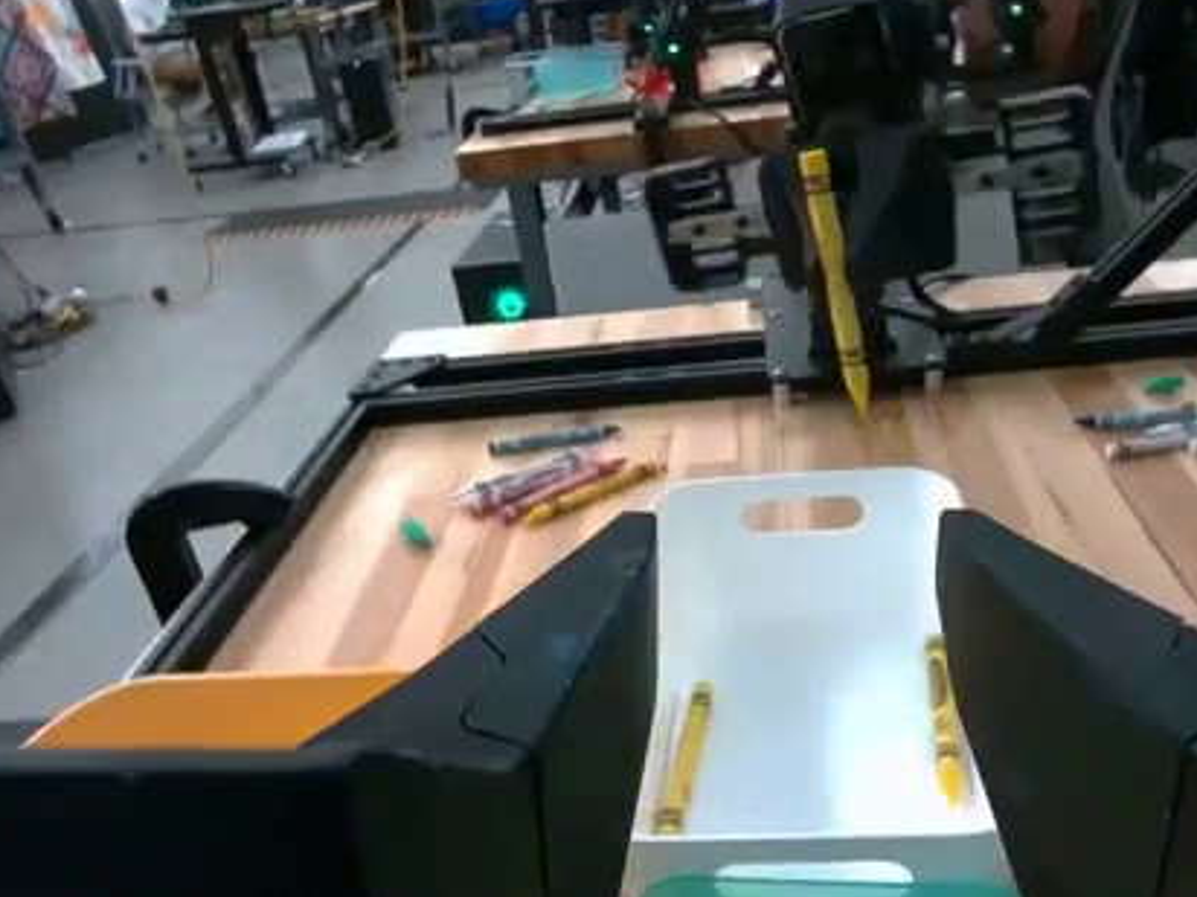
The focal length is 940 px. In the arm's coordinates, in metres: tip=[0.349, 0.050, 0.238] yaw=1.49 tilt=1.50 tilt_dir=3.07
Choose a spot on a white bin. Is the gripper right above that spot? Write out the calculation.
White bin: at (800, 651)
Spot straight below the gripper: below the image
Error right in the image ~ -0.003 m
Error up in the image ~ 0.269 m
Image right, in the arm's axes = (cos(yaw), sin(yaw)) = (cos(1.49), sin(1.49)) = (0.081, 0.997)
Image up, in the arm's axes = (-sin(yaw), cos(yaw)) = (-0.997, 0.081)
Move = error right * image right + error up * image up = -0.003 * (0.081, 0.997) + 0.269 * (-0.997, 0.081) = (-0.268, 0.019) m
Target = tip + move = (0.349, 0.050) + (-0.268, 0.019) = (0.081, 0.069) m
Length of the move = sqrt((-0.268)**2 + 0.019**2) = 0.269 m
Lined up (within 0.02 m)? 0.269 >= 0.02, so no
